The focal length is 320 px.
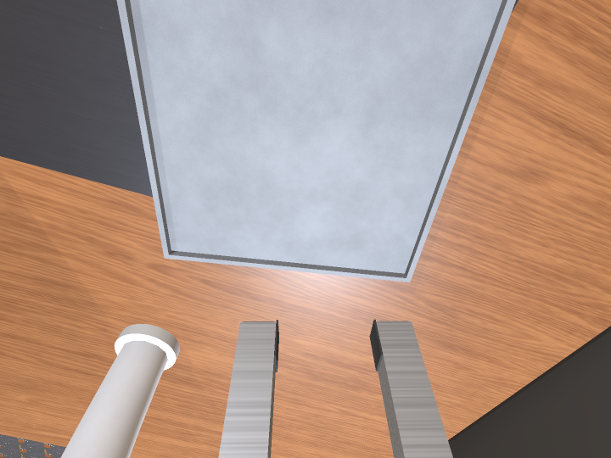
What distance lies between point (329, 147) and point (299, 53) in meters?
0.085

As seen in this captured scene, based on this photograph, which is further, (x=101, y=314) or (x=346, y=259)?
(x=101, y=314)

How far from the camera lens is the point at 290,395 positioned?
56.7cm

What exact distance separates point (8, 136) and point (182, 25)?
0.709ft

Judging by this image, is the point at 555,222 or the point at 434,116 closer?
the point at 434,116

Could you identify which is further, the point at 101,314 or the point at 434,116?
the point at 101,314

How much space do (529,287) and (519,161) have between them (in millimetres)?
182

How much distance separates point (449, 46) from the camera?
0.865ft

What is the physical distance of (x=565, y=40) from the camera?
0.262 metres

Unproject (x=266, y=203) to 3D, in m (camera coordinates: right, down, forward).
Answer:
(-0.042, -0.028, 0.351)

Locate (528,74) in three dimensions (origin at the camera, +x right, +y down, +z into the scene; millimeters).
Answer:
(189, -132, 276)

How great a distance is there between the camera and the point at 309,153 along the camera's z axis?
0.318 meters

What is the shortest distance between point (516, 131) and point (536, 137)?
0.021 m

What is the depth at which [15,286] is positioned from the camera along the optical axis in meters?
0.440

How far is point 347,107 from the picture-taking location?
293 mm

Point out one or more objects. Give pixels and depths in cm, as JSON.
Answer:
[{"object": "tray", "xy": [305, 125], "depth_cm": 30.3}]

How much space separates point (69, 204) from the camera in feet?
1.197

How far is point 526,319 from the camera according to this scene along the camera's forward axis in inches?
17.35
